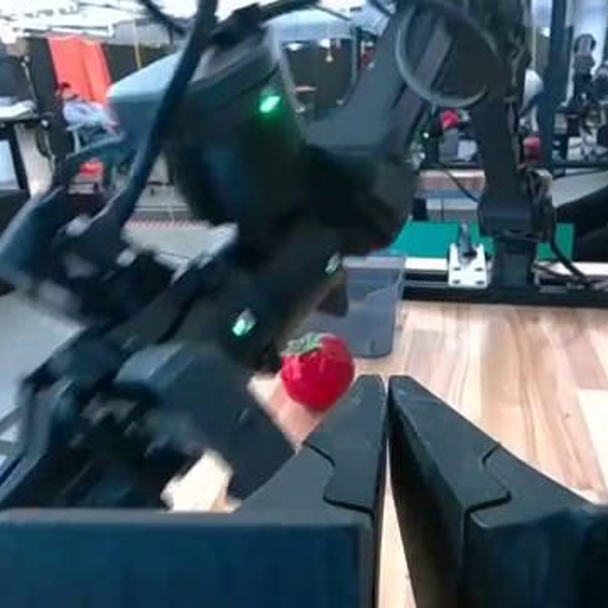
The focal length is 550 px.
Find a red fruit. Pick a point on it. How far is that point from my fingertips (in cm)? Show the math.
Where the fingertips would meet: at (390, 404), depth: about 11.0 cm
Red fruit: at (320, 363), depth: about 47.5 cm
Forward = object depth - fingertip depth = 47.5 - 11.0 = 36.5 cm
Right of the fingertips: about -2.7 cm
Down from the fingertips: about 2.9 cm
Straight-line distance = sqrt(forward^2 + right^2 + down^2) = sqrt(36.5^2 + (-2.7)^2 + 2.9^2) = 36.7 cm
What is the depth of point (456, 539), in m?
0.063
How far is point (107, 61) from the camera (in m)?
4.663
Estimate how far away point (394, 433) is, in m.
0.088
